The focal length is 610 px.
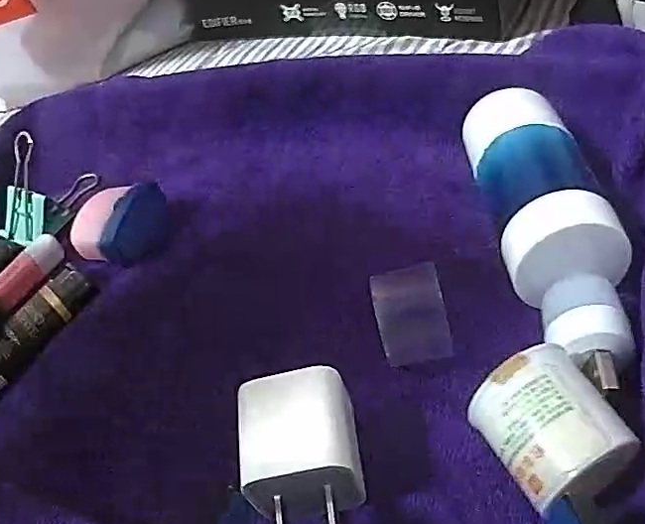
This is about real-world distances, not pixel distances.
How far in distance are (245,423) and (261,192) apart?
0.408ft

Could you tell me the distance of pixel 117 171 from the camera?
0.29 m

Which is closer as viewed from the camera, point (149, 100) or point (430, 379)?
point (430, 379)

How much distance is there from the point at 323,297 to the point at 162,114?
0.15 m

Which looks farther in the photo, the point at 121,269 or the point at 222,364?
the point at 121,269

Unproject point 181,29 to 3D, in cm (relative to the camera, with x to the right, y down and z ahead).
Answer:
(-10.2, -16.6, 40.4)

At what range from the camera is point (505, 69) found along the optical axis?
221 millimetres

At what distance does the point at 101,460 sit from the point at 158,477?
0.90 inches

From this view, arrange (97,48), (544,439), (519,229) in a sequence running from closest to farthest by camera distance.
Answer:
1. (544,439)
2. (519,229)
3. (97,48)

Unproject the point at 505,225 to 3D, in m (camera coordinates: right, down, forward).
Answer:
(0.053, -0.011, 0.172)

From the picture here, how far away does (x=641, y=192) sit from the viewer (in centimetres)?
17.9

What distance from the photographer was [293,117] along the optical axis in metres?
0.26

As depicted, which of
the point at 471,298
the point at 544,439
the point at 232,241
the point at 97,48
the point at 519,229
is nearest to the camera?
the point at 544,439

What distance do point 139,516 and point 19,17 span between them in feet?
1.09

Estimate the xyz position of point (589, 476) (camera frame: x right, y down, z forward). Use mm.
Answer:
(56, 44, 113)

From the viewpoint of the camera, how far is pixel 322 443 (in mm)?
133

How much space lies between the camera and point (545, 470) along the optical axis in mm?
115

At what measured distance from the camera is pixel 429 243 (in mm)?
203

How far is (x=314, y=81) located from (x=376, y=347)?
0.13m

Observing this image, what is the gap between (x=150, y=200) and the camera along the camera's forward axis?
24.3 centimetres

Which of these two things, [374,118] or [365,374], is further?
[374,118]

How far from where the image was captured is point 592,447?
0.11 metres

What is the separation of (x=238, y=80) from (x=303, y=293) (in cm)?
11.9
